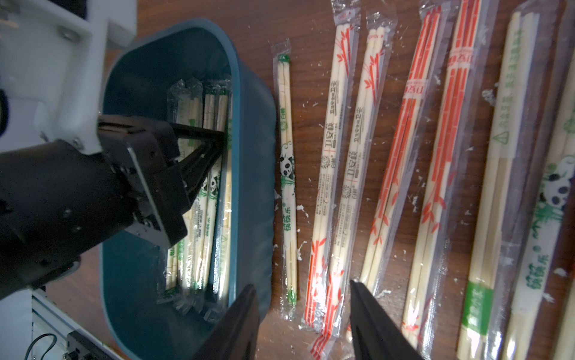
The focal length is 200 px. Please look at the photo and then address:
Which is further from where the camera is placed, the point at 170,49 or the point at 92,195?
the point at 170,49

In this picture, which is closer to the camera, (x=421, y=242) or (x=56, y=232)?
(x=56, y=232)

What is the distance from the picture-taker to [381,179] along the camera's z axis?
0.509 ft

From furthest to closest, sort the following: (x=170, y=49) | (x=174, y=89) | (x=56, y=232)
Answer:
(x=174, y=89) → (x=170, y=49) → (x=56, y=232)

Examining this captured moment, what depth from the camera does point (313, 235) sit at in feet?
0.574

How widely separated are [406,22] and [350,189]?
0.406ft

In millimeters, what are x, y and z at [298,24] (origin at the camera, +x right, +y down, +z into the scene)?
(5, -138, 190)

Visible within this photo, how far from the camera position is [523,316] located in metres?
0.118

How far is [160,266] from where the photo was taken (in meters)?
0.228

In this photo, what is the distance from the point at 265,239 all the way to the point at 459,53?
186 mm

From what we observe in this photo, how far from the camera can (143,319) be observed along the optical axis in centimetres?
19.7

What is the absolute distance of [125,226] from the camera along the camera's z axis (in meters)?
0.124

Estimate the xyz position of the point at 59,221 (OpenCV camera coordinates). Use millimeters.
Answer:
(-111, 17, 96)

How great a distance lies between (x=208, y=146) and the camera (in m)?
0.182

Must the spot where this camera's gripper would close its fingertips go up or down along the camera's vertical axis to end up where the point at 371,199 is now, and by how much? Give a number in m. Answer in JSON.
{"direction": "up", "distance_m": 0.038}

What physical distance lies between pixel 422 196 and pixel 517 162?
0.172 feet

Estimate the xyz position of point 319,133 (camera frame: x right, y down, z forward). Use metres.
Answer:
(0.023, -0.040, 0.178)

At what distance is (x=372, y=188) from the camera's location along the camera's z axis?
0.158 metres

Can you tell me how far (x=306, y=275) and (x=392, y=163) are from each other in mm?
113

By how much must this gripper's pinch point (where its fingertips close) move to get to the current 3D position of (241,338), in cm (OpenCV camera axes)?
(-2.1, -0.7, -3.3)

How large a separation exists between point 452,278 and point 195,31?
23.6 cm

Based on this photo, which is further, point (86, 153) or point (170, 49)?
point (170, 49)

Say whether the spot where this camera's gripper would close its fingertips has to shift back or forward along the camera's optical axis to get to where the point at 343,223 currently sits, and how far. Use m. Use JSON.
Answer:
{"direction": "forward", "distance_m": 0.068}

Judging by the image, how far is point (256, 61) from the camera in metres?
0.209

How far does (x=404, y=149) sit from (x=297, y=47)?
13.1 cm

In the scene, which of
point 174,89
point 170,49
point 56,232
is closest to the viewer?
point 56,232

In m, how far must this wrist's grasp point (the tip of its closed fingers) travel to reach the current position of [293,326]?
0.112
